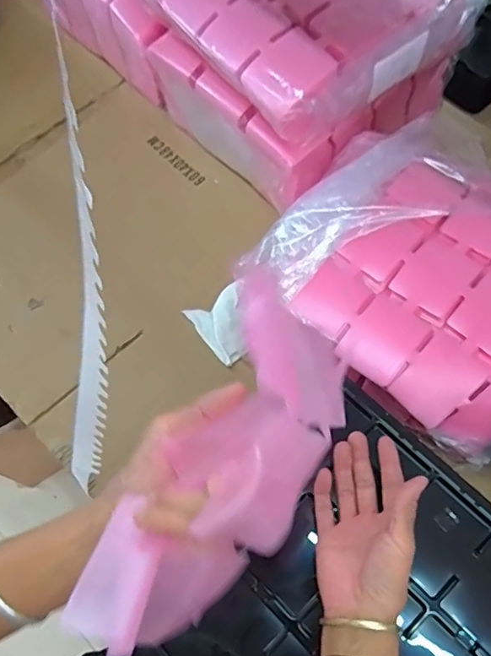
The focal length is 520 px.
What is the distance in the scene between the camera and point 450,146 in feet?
2.143

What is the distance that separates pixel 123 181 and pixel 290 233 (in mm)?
395

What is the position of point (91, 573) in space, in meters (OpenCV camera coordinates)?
(-0.089, 0.142, 0.286)

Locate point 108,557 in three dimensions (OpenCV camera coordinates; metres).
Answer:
(-0.081, 0.136, 0.294)

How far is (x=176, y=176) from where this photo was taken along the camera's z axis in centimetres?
89.6

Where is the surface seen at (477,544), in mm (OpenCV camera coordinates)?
(228, 211, 457)

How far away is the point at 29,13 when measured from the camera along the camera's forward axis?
3.462 ft

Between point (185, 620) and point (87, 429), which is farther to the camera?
point (87, 429)

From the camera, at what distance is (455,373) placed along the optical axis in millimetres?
548

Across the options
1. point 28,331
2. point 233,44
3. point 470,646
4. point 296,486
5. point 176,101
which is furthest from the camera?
point 176,101

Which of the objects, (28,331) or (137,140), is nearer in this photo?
(28,331)

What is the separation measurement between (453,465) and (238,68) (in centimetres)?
53.6

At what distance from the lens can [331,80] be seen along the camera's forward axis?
64.4 centimetres

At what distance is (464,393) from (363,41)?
41.4cm

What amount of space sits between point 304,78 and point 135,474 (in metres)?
0.492

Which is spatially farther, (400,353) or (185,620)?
(400,353)

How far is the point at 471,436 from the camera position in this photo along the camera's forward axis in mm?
571

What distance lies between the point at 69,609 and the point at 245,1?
0.684m

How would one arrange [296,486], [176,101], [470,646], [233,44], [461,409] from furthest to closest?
[176,101]
[233,44]
[461,409]
[470,646]
[296,486]

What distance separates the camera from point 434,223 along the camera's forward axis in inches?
25.35

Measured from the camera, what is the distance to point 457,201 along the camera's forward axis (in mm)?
648

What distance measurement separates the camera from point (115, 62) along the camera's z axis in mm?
973

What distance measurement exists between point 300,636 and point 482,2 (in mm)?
740
